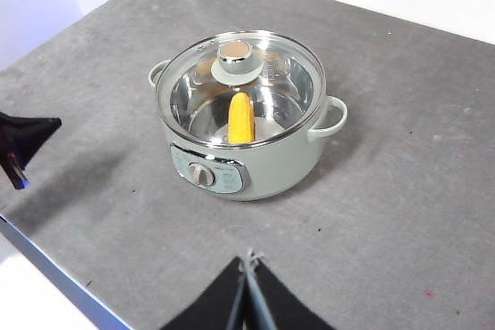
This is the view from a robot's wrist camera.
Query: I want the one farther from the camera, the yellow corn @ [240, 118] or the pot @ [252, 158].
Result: yellow corn
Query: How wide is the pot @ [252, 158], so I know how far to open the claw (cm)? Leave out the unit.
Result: 22.7
